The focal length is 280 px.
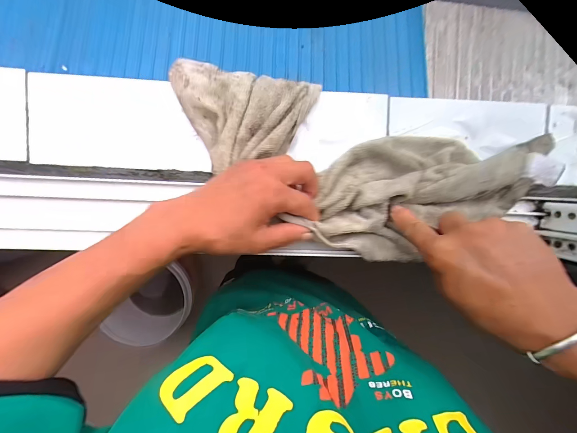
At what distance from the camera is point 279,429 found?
6.42 inches

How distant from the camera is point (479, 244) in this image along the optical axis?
0.670 ft

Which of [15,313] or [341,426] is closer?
[341,426]

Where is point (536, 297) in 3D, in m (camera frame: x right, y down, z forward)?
(0.169, 0.056, 0.189)

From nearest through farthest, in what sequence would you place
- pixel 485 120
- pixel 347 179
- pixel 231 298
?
pixel 347 179 → pixel 485 120 → pixel 231 298

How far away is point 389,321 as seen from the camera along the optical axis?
38.53 inches

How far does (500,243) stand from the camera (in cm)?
20.1

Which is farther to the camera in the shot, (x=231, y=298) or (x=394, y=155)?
(x=231, y=298)

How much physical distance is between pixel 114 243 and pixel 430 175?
1.050 ft

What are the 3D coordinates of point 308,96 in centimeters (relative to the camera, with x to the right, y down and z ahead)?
(2.2, -13.2, 30.3)

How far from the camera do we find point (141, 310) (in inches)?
41.91

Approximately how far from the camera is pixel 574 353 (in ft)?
0.574

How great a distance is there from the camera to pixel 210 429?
0.165 m

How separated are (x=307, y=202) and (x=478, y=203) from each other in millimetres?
214

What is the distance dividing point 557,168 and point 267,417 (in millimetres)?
372

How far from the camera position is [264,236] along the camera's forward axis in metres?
0.241

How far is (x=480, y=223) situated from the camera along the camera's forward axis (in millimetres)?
215

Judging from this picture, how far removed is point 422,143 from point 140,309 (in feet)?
3.706

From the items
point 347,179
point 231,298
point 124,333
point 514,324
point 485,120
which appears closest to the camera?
point 514,324

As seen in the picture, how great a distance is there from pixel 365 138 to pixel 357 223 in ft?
0.361

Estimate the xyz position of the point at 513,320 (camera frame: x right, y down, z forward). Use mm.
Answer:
(157, 73, 193)

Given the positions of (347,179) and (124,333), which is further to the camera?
(124,333)

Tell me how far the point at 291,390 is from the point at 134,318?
1.081 metres
